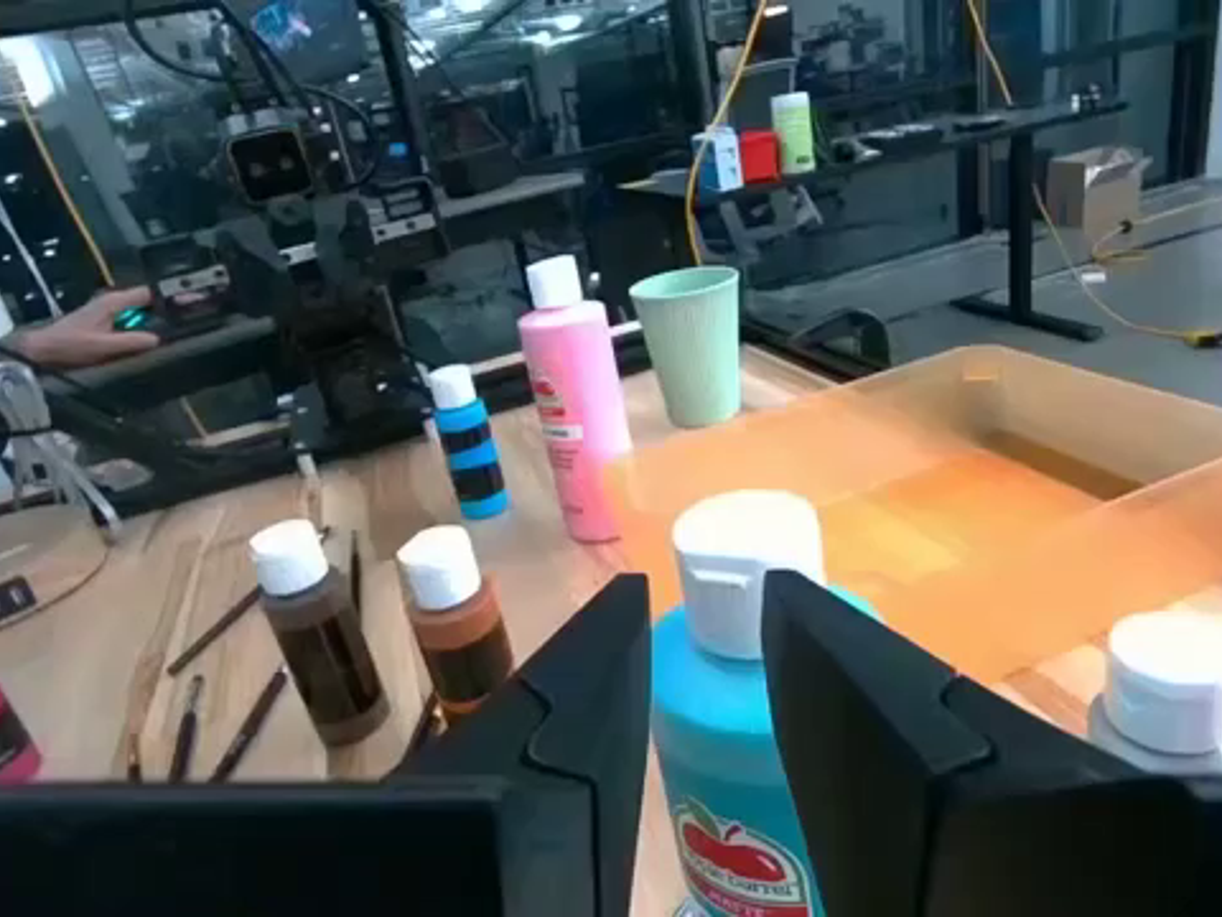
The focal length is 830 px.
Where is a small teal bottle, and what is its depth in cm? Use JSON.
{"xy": [462, 411], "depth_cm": 52.1}
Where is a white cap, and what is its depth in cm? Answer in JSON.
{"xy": [752, 533], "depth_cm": 14.7}
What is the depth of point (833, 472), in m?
0.468
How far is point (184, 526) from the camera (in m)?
0.631
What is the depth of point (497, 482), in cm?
54.7
